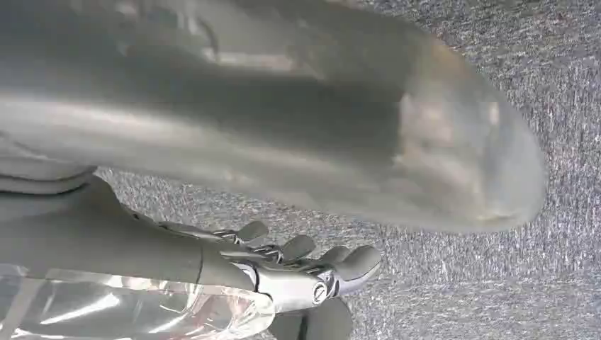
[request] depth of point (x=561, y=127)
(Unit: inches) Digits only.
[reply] 25.9
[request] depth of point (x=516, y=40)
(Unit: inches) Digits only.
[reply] 24.3
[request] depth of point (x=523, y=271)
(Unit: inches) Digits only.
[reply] 31.6
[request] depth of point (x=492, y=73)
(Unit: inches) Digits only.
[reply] 25.4
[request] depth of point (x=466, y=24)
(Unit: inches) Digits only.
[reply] 24.5
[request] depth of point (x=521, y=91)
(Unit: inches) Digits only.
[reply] 25.5
